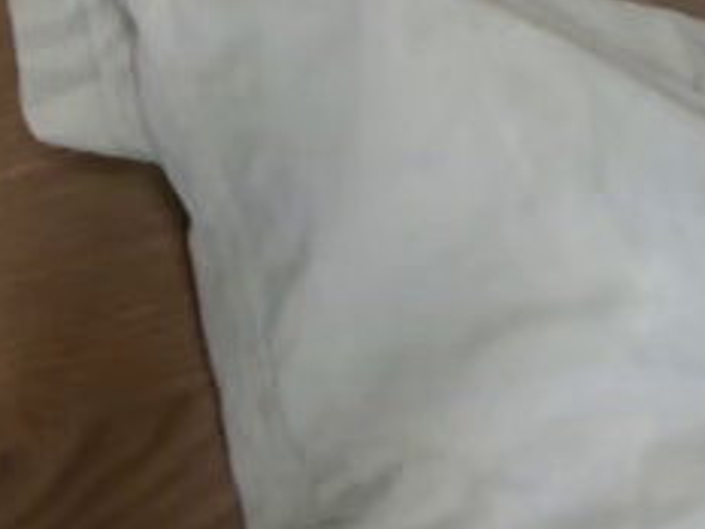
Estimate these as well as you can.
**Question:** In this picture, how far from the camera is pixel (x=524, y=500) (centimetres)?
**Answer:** It's about 34.8 centimetres away.

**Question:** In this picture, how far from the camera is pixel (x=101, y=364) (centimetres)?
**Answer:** It's about 35.3 centimetres away.

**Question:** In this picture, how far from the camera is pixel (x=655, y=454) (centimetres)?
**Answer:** It's about 35.1 centimetres away.

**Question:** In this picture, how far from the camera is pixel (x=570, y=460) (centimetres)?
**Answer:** It's about 34.9 centimetres away.

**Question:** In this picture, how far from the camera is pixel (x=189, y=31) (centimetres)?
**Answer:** It's about 33.5 centimetres away.

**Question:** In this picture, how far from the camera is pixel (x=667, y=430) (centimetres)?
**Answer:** It's about 35.2 centimetres away.

